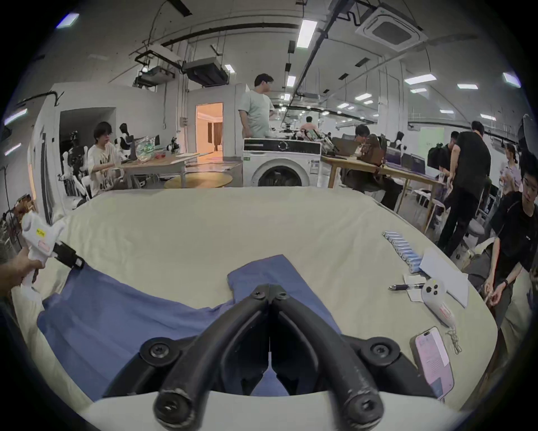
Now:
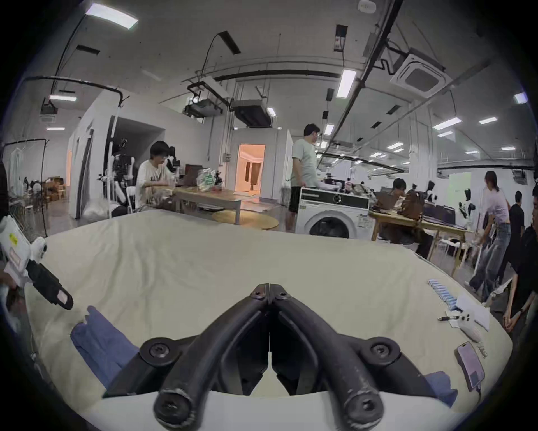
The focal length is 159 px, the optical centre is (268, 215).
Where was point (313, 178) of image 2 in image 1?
[263, 129]
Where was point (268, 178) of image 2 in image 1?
[229, 136]
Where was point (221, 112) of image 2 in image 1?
[174, 76]
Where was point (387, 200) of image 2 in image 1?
[345, 145]
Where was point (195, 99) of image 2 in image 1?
[145, 69]
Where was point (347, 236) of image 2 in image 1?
[300, 184]
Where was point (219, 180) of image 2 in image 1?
[176, 146]
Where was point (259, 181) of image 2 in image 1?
[222, 141]
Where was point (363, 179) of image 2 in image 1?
[330, 130]
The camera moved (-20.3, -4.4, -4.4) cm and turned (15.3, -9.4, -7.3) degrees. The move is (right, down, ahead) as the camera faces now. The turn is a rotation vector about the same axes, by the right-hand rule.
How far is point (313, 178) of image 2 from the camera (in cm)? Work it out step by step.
Match in image 1: (263, 129)
Lens distortion: too large to triangulate
Estimated depth ~ 202.2 cm
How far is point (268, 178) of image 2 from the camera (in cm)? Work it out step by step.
Match in image 1: (229, 136)
Lens distortion: too large to triangulate
Estimated depth ~ 619.8 cm
